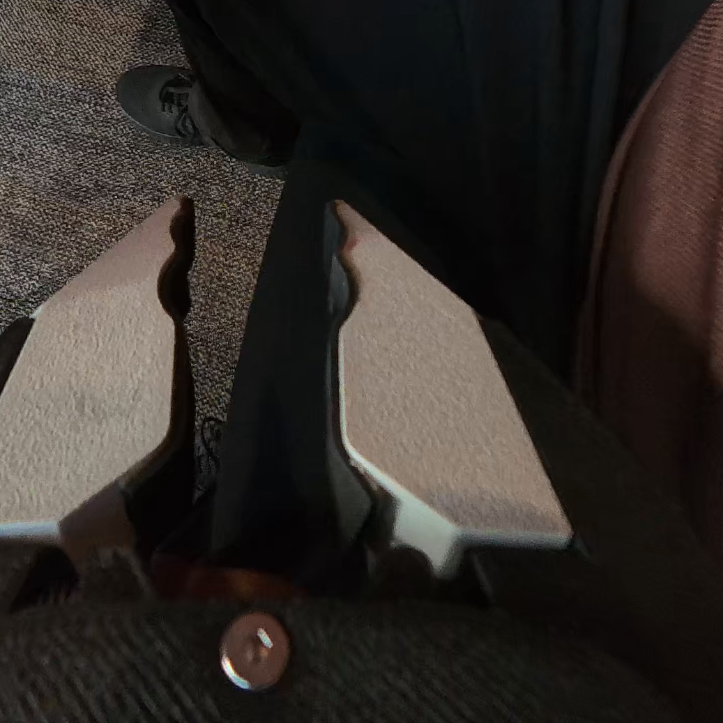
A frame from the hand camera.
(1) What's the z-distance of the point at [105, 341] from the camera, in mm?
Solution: I'd estimate 84 mm.
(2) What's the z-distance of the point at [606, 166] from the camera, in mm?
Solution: I'd estimate 176 mm.
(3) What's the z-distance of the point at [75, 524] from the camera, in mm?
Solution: I'd estimate 64 mm.
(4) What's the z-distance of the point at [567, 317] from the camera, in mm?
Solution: I'd estimate 194 mm.
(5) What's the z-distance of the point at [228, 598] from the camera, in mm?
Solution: I'd estimate 137 mm.
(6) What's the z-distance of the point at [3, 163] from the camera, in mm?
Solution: I'd estimate 748 mm.
